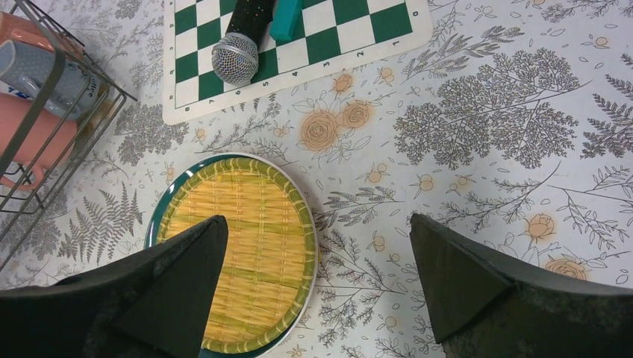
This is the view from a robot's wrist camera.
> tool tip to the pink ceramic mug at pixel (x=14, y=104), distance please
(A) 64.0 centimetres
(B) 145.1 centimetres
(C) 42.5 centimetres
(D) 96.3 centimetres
C
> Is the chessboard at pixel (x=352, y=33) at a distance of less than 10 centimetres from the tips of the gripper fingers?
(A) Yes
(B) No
B
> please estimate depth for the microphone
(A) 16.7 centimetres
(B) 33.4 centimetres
B
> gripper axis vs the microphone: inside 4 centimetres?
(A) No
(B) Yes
A
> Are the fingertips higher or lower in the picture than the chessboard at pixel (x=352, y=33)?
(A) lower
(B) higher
A
